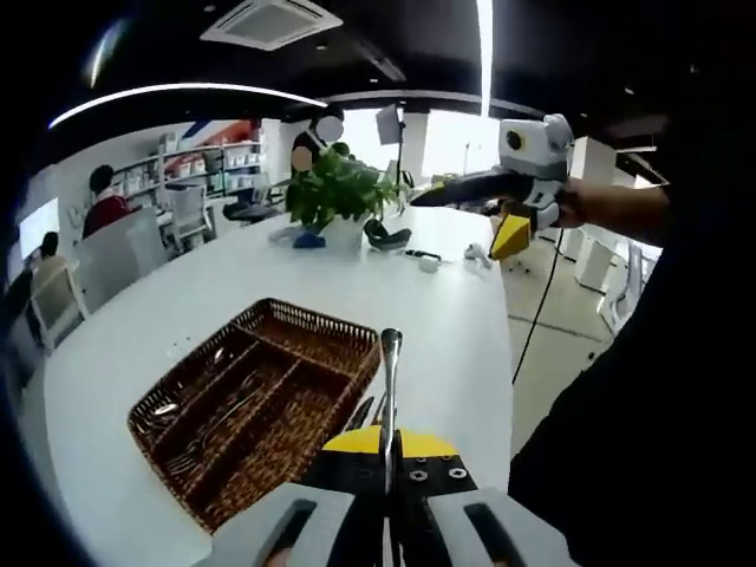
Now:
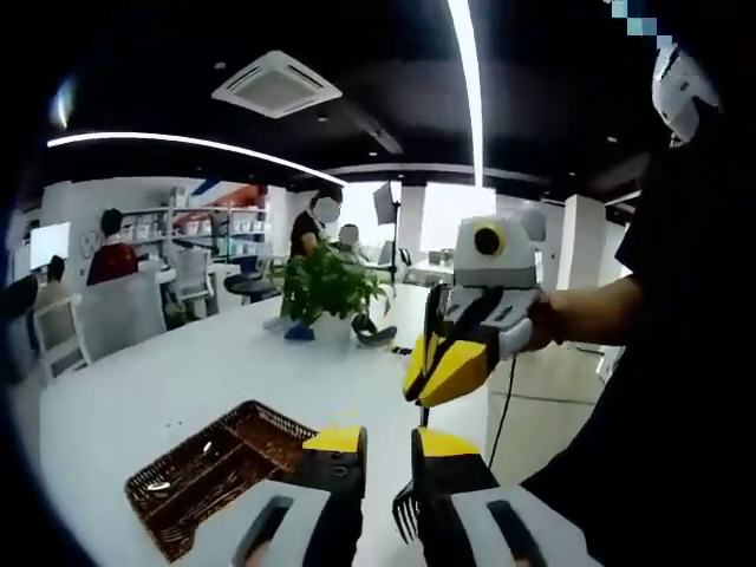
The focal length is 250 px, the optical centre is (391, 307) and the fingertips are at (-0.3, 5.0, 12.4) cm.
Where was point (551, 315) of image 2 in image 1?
[575, 203]
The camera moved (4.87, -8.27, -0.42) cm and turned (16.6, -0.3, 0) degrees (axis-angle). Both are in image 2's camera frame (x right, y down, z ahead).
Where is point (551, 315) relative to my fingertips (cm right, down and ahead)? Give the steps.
Same point in image 1: (575, 203)
Lens distortion: too large to triangulate
Depth by eye ≈ 22.5 cm
Right of the camera ≈ 16.8 cm
Down from the camera ≈ 0.9 cm
Offset = (right, down, depth) − fingertips = (16.8, 0.9, 22.5) − (-0.3, 5.0, 12.4) = (17.1, -4.1, 10.1) cm
Is that point where the fingertips would close? no
